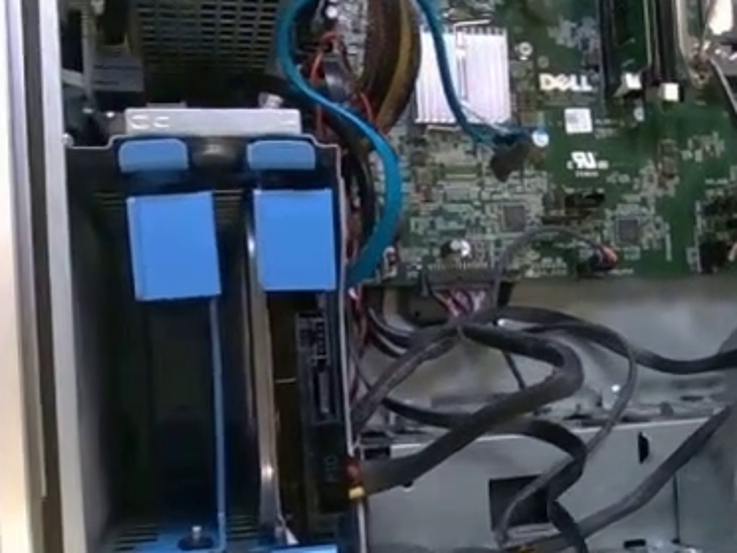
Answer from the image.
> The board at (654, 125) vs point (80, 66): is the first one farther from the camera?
yes
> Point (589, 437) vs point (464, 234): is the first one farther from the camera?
no
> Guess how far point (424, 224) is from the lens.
approx. 0.354 m
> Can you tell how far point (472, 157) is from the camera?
approx. 0.363 m
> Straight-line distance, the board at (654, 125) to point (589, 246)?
approx. 0.070 m
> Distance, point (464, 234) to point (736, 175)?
approx. 0.147 m
